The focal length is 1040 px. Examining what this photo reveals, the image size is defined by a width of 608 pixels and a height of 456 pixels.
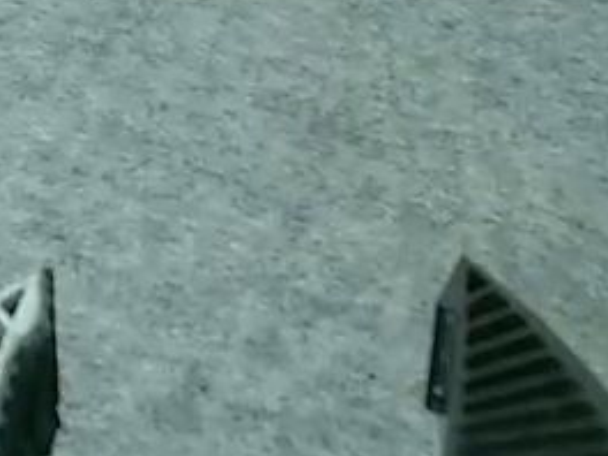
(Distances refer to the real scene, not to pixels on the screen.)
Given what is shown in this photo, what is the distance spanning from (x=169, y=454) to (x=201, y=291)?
0.045 meters

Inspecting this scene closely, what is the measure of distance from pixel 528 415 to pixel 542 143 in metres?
0.220

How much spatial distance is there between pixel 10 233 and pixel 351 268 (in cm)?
8.8

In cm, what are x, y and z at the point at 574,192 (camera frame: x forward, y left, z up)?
(30.2, -7.5, 1.1)

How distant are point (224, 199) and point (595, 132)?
0.377 feet

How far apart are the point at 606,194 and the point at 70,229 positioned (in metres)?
0.149

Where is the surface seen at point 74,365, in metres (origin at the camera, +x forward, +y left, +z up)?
(0.242, 0.053, -0.032)

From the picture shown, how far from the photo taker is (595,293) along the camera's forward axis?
279 mm

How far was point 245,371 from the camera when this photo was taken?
248mm

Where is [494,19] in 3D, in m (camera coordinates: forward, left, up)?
(0.350, -0.063, 0.069)

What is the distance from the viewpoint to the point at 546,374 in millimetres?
107

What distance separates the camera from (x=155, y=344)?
0.249 metres

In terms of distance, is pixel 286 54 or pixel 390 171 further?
pixel 286 54

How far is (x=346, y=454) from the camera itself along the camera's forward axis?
238 mm

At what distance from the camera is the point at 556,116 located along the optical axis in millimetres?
322

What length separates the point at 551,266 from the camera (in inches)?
11.15

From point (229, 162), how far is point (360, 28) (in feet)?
0.253

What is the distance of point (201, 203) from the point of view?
28.0cm

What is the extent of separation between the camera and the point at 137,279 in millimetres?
260
